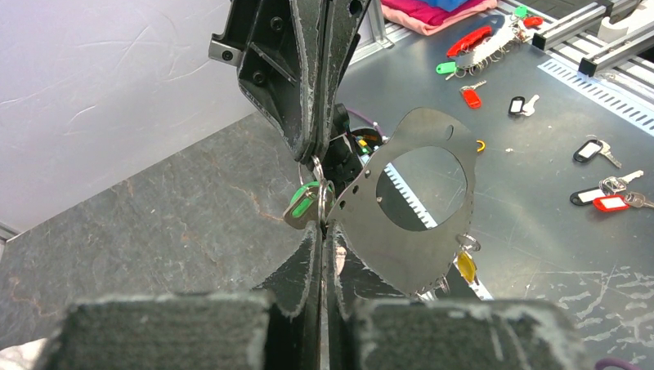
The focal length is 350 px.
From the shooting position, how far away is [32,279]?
71.5cm

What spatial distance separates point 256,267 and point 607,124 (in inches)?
23.52

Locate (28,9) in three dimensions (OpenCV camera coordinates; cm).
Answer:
(-50.7, -29.8, 59.8)

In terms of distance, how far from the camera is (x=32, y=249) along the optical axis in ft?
2.54

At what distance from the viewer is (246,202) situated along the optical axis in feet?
2.20

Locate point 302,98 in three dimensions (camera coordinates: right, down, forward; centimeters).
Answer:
(-1.1, -3.8, 15.4)

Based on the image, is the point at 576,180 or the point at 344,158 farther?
the point at 344,158

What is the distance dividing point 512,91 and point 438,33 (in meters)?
0.26

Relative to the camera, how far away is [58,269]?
2.328 feet

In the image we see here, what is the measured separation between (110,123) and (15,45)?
0.663 ft

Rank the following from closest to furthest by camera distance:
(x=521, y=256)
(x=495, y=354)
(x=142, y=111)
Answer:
(x=495, y=354), (x=521, y=256), (x=142, y=111)

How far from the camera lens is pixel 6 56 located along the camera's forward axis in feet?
2.06

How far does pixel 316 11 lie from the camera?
6.30 inches

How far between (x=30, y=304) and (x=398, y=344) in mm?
888

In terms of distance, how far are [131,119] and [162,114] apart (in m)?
0.07

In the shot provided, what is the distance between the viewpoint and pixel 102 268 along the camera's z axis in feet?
2.22

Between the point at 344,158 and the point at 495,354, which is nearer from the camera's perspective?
the point at 495,354

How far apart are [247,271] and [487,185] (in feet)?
1.32

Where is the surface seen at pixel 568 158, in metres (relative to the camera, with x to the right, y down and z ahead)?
(0.364, -0.041, 0.526)

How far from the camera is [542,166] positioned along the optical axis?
1.738ft

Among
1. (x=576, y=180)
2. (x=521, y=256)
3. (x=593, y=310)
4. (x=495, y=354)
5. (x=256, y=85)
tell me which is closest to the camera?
(x=495, y=354)

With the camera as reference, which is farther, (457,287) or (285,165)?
(285,165)

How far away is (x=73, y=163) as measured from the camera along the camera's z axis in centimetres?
80.0
